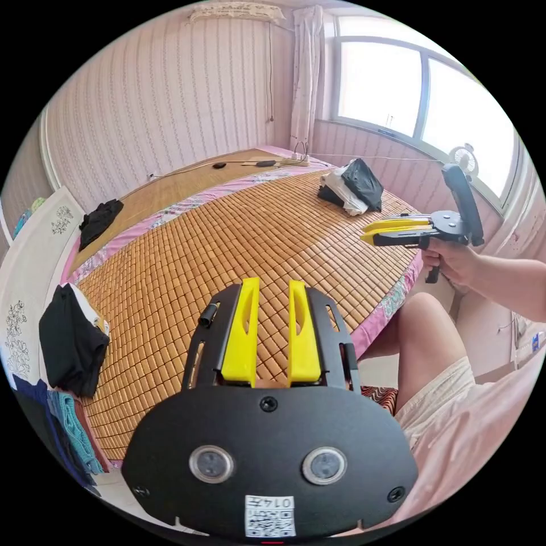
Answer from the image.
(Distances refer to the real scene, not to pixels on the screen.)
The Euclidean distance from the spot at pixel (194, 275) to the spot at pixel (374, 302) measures 478 mm.
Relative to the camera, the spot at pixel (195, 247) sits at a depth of 475 mm.
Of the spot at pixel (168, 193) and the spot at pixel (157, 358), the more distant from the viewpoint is the spot at pixel (168, 193).
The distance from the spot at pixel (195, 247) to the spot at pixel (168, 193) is 635 mm.
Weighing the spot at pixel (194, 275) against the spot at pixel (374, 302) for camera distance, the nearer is the spot at pixel (374, 302).
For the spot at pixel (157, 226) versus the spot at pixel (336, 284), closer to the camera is the spot at pixel (336, 284).
